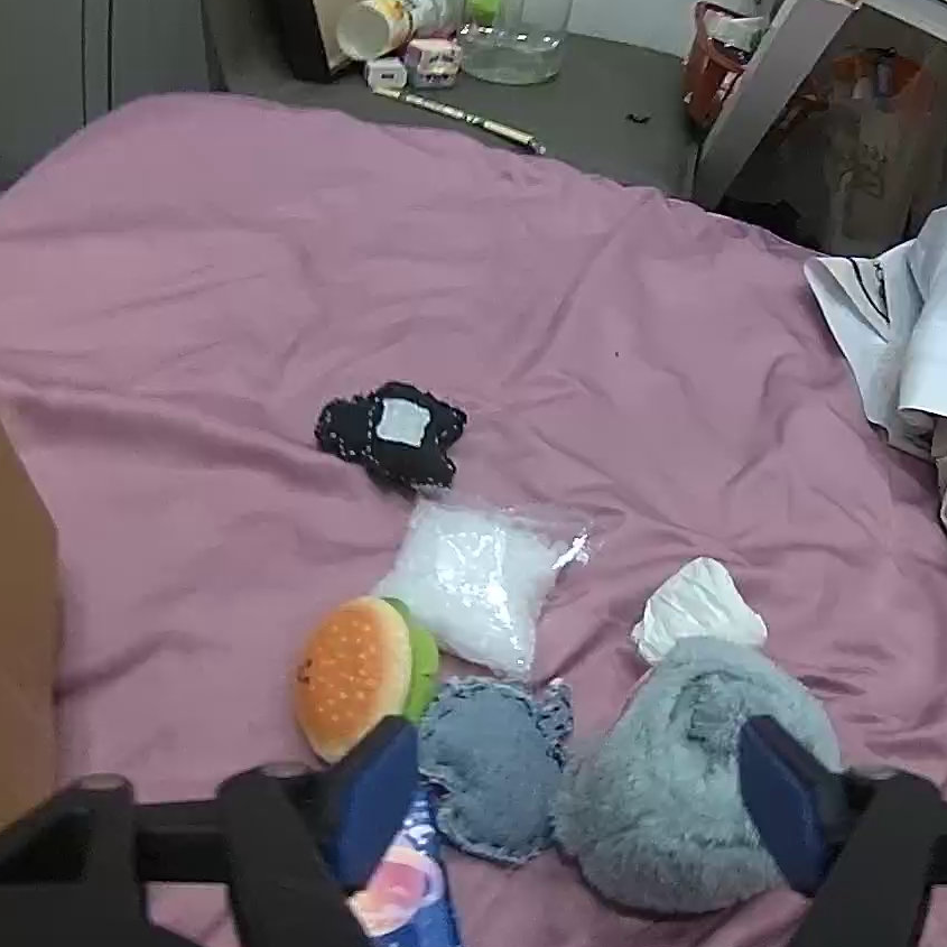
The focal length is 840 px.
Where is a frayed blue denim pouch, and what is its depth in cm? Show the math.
Location: (494, 772)
Endpoints: (485, 860), (500, 680)
Apparent span = √((500 - 485)² + (860 - 680)²) = 181 px
Physical span ≈ 6.2 cm
Depth = focal length × physical span / apparent span = 840 × 6.2 / 181 = 28.8 cm
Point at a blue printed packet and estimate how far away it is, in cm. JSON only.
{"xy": [407, 892], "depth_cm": 23.5}
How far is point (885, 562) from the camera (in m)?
0.401
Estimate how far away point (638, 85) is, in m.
0.829
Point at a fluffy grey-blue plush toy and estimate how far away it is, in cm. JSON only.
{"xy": [680, 783], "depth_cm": 23.8}
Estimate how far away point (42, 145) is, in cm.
109.7
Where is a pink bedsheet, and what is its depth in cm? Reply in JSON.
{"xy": [389, 259], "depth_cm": 46.6}
